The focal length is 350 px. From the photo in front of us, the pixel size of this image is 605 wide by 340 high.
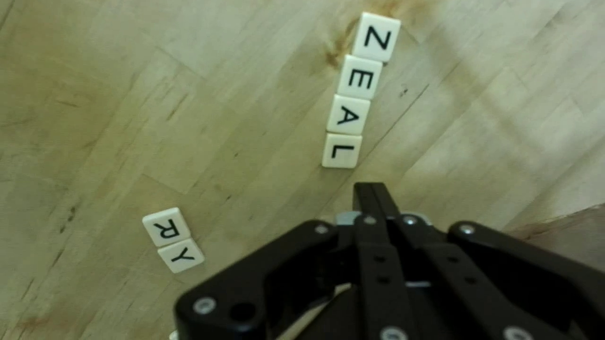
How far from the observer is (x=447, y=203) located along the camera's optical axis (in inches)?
8.52

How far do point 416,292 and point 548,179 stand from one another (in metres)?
0.18

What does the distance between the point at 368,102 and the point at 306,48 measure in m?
0.04

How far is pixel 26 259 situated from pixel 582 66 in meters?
0.31

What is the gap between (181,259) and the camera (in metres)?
0.19

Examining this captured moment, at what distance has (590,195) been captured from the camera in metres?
0.24

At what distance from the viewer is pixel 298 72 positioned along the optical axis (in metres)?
0.16

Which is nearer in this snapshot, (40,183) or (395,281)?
(395,281)

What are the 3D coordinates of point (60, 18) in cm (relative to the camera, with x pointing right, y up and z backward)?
(-9.3, 5.9, -13.2)

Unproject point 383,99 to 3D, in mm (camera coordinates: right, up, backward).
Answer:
(40, 37, -175)

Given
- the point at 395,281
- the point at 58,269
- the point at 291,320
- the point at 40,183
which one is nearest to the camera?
the point at 395,281

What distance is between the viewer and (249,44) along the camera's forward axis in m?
0.15

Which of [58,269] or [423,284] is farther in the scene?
[58,269]

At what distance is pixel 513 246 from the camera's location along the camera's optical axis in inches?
4.34

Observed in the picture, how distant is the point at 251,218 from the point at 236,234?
0.01m

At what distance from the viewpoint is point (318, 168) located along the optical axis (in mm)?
187

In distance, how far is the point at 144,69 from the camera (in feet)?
0.48

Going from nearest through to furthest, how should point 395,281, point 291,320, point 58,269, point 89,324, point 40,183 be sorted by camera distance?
1. point 395,281
2. point 291,320
3. point 40,183
4. point 58,269
5. point 89,324

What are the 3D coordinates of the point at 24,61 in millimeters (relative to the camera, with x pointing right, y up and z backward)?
(-110, 43, -136)

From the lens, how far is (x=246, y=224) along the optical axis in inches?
7.61

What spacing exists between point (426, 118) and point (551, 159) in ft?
0.32

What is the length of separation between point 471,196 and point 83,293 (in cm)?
23.5
